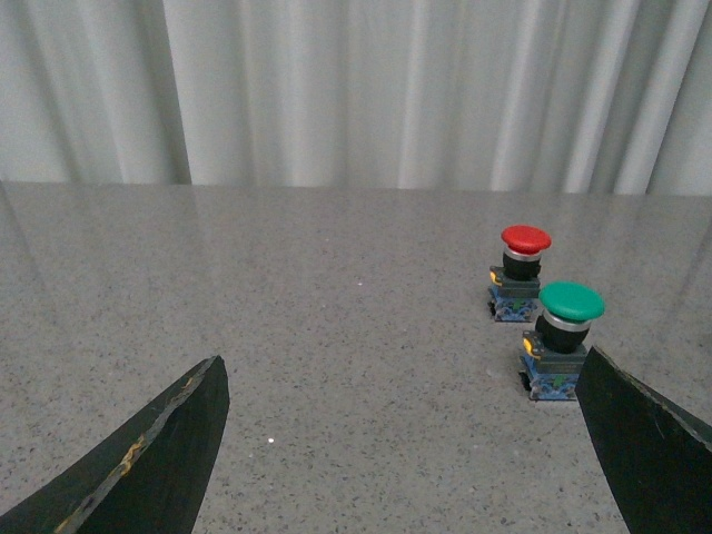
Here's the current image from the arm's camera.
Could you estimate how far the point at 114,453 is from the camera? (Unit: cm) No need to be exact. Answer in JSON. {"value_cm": 7}
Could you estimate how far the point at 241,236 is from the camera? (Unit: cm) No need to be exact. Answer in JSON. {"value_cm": 51}
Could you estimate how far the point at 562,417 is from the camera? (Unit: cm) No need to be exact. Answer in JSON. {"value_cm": 28}
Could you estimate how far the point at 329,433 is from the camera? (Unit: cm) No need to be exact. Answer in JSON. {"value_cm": 27}
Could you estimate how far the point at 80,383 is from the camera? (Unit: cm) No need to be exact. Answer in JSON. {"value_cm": 30}
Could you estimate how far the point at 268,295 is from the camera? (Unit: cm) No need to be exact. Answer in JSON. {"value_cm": 41}
